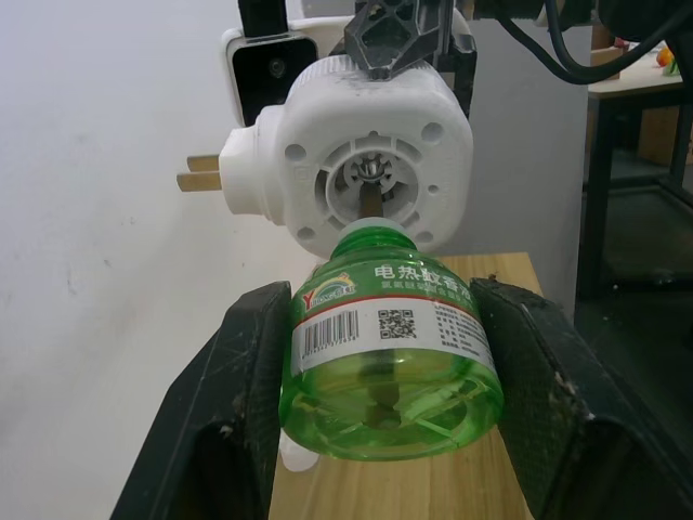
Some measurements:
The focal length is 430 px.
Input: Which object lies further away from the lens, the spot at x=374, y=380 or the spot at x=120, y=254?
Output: the spot at x=120, y=254
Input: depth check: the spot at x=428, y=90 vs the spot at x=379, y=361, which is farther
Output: the spot at x=428, y=90
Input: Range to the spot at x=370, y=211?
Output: 12.3 centimetres
